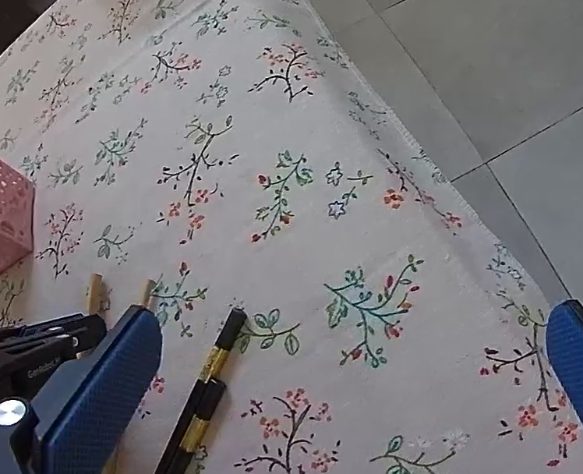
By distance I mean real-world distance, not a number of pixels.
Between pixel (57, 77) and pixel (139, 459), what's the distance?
35.2 cm.
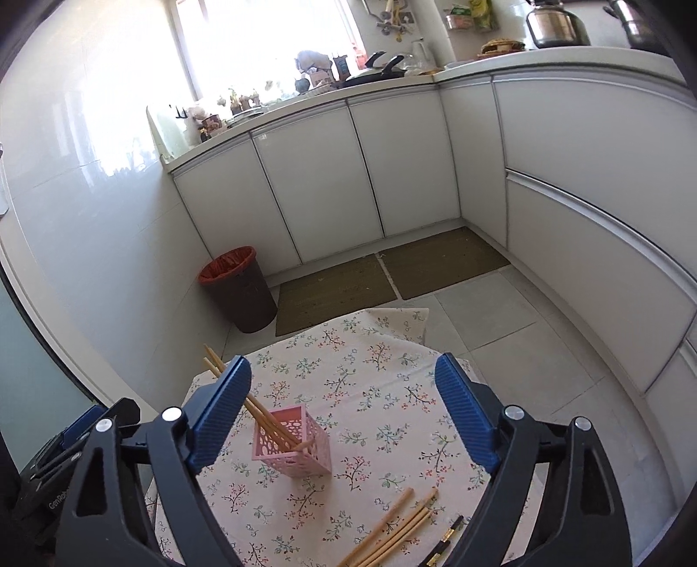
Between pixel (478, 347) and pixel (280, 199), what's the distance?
93.9 cm.
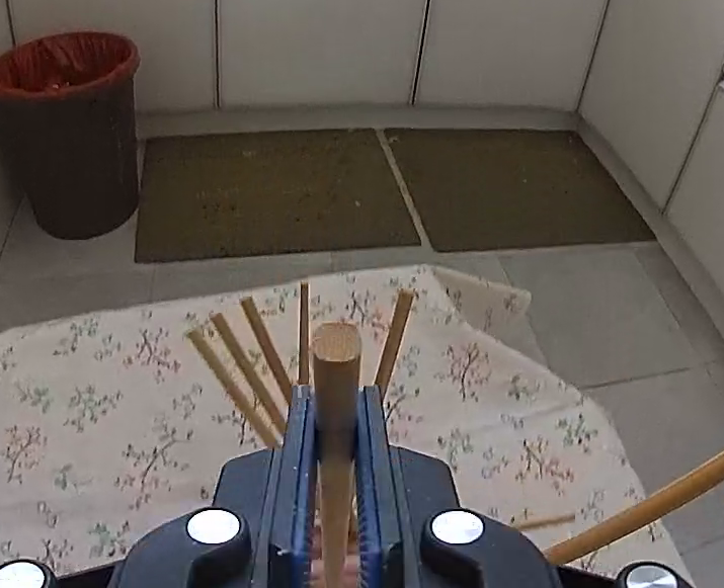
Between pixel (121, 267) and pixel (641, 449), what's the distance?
86.9 cm.
